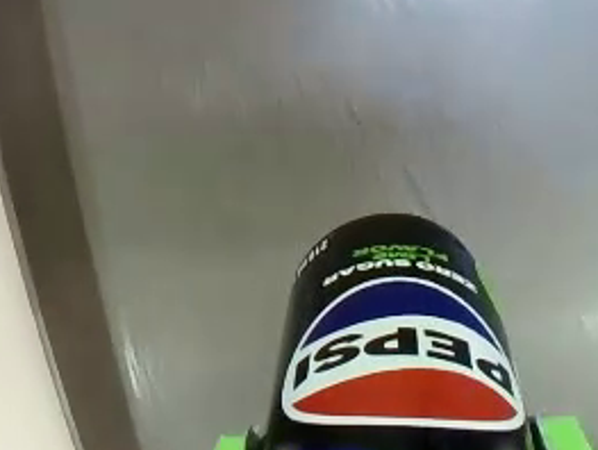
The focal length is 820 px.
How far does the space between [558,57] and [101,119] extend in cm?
15.8

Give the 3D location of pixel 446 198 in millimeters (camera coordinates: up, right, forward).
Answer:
(10, 53, 291)

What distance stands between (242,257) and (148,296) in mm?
39

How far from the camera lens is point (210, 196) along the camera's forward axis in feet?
0.94

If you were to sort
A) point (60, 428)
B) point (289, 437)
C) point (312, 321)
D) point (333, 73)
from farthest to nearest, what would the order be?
1. point (60, 428)
2. point (333, 73)
3. point (312, 321)
4. point (289, 437)

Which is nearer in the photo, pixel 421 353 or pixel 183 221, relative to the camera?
pixel 421 353

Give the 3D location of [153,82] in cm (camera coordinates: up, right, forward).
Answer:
(4.7, -4.9, 26.9)

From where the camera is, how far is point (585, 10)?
263 millimetres

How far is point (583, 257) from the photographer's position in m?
0.30

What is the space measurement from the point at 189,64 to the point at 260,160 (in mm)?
41

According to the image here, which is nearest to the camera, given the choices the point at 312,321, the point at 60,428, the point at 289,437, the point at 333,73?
the point at 289,437

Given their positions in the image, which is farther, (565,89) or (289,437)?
(565,89)

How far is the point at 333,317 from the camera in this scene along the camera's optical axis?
14.9 cm

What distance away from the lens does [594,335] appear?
32.1 centimetres

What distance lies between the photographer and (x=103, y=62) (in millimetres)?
265

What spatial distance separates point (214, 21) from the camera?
0.856 ft

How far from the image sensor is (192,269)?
29.9 centimetres

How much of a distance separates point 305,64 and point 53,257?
0.11 metres

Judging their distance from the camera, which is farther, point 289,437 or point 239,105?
point 239,105

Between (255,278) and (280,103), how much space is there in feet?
0.22

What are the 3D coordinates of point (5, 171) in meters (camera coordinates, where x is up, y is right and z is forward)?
(0.017, -0.095, 0.255)

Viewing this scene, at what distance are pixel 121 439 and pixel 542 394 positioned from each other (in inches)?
6.98

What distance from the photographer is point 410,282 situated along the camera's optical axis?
154mm
